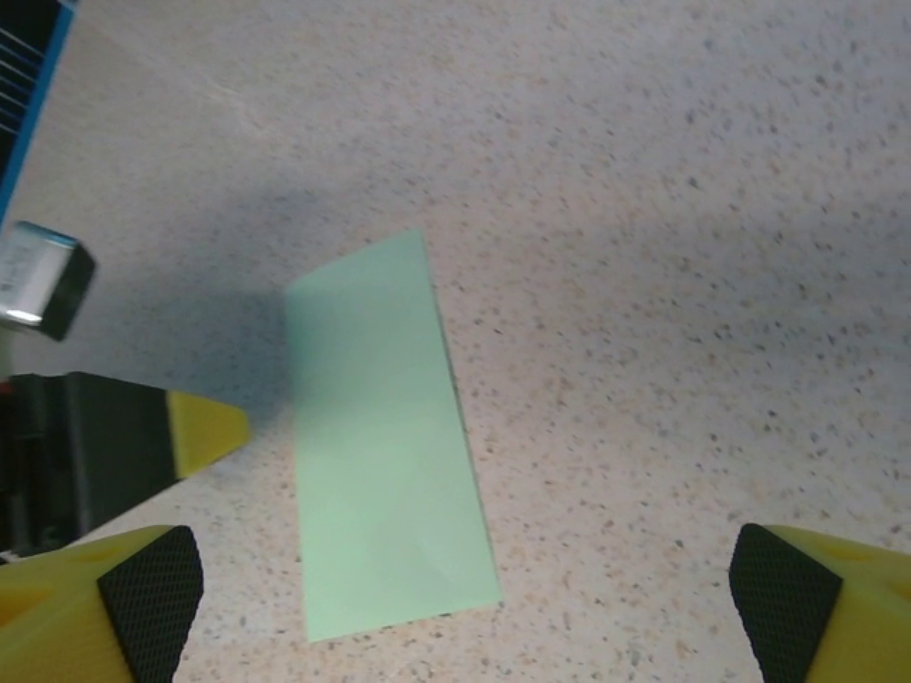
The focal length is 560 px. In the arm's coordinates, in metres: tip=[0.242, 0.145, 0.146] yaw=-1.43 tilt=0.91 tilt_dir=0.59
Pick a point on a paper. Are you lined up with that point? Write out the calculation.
Paper: pixel (393, 532)
Where the gripper would land, going straight down: (646, 544)
Gap right in the picture: about -0.114 m
Gap up in the picture: about 0.005 m
Picture right, in the arm's axes = (cos(yaw), sin(yaw)) = (cos(-1.43), sin(-1.43)) = (0.140, -0.990)
Picture up, in the arm's axes = (-sin(yaw), cos(yaw)) = (0.990, 0.140)
Move = gap right * picture right + gap up * picture up = -0.114 * (0.140, -0.990) + 0.005 * (0.990, 0.140) = (-0.011, 0.114) m
New position = tip + move = (0.242, 0.145) + (-0.011, 0.114) = (0.231, 0.259) m
Distance to move = sqrt((-0.011)^2 + 0.114^2) = 0.115 m
Lined up (within 0.02 m)? 0.115 >= 0.02, so no
